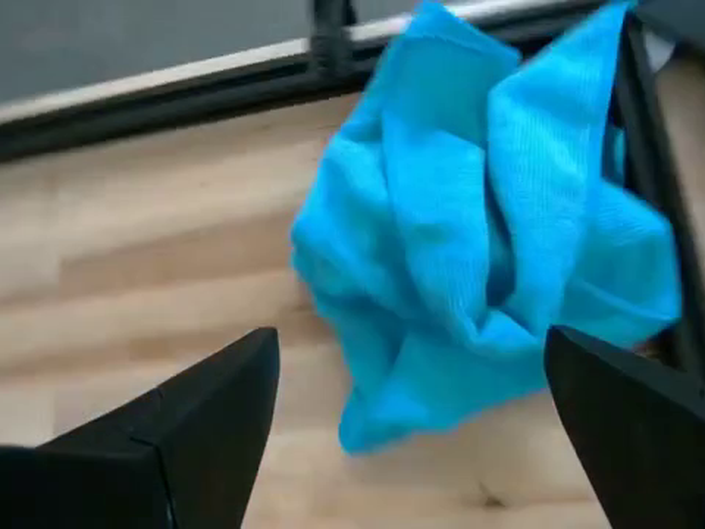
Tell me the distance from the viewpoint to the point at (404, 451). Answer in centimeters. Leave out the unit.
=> 24.7
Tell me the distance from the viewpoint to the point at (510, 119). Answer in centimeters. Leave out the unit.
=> 23.0
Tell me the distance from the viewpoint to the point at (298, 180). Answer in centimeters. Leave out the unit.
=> 28.4
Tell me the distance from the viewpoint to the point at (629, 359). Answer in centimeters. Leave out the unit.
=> 8.4
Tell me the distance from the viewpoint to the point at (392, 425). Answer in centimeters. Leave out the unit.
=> 22.5
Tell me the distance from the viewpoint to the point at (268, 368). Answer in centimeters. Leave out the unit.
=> 9.6
